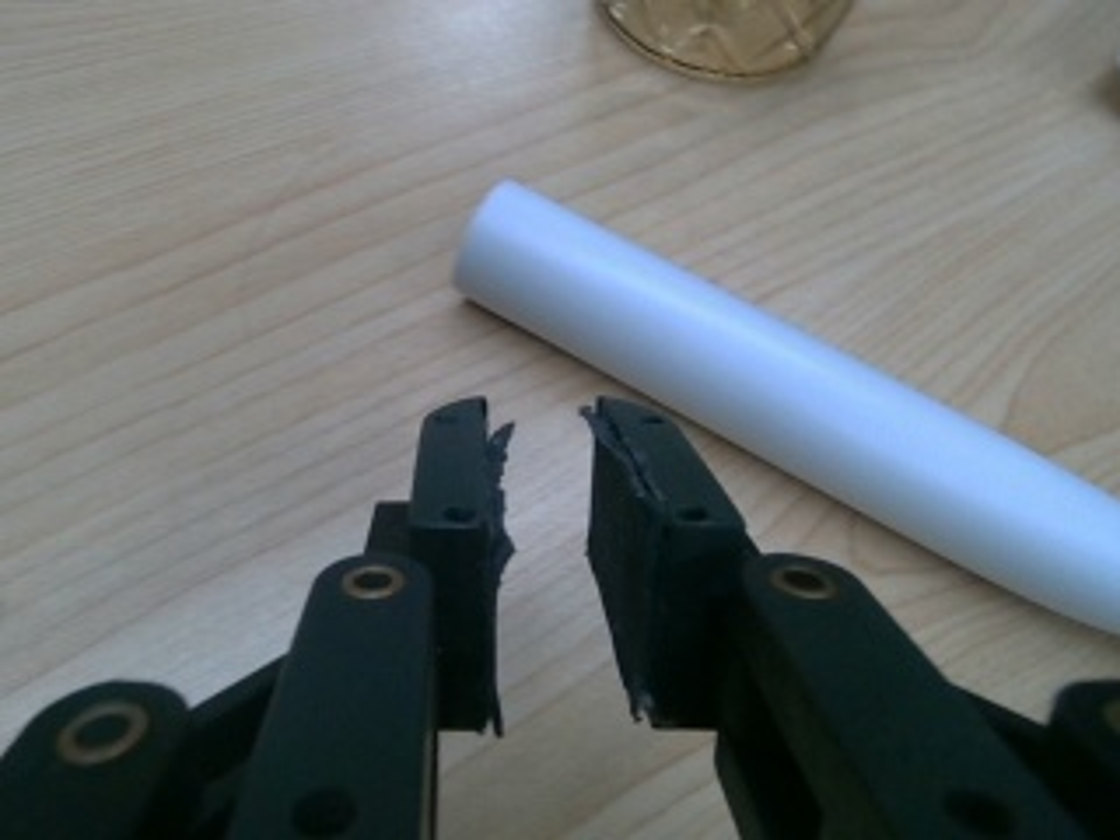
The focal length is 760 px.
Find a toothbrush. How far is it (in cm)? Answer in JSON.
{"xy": [841, 421], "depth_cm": 14.0}
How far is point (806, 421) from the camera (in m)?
0.142
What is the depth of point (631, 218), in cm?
18.2
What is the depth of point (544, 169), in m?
0.188
